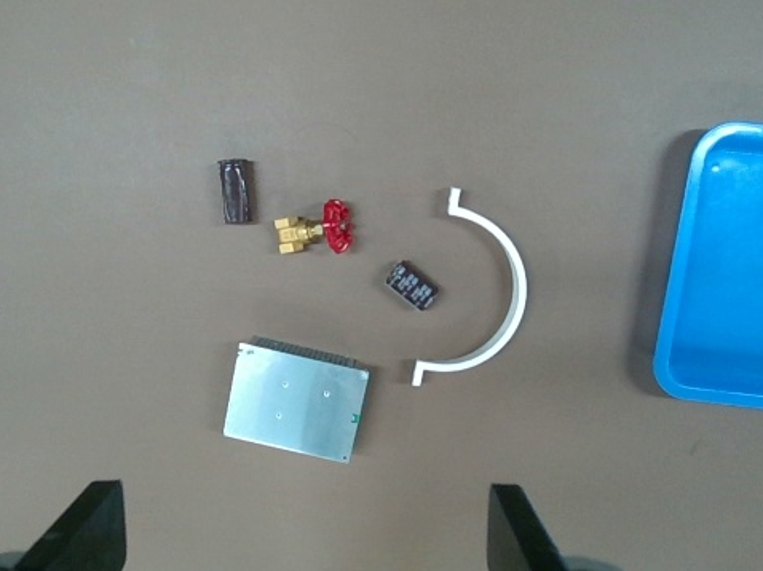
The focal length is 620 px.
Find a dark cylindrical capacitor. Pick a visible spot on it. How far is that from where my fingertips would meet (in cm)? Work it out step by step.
Where the fingertips would meet: at (306, 518), depth ≈ 16.4 cm
Dark cylindrical capacitor: at (235, 173), depth ≈ 59.6 cm
Forward = object depth - fingertip depth = 59.6 - 16.4 = 43.2 cm
Right of the fingertips ≈ -9.5 cm
Down from the fingertips ≈ -16.9 cm
Total distance = sqrt(forward^2 + right^2 + down^2) = sqrt(43.2^2 + (-9.5)^2 + (-16.9)^2) = 47.4 cm
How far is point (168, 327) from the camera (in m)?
0.644
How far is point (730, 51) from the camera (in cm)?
57.4
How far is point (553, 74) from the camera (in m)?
0.586
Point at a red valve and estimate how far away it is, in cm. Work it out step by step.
Pixel: (337, 225)
Opposite edges: (338, 200), (338, 252)
Span in pixels = 252 - 200 = 52 px
Real span ≈ 4.9 cm
Distance = focal length * real span / span in pixels = 620 * 4.9 / 52 = 58.4 cm
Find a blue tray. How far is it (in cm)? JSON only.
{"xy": [757, 310], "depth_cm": 60.6}
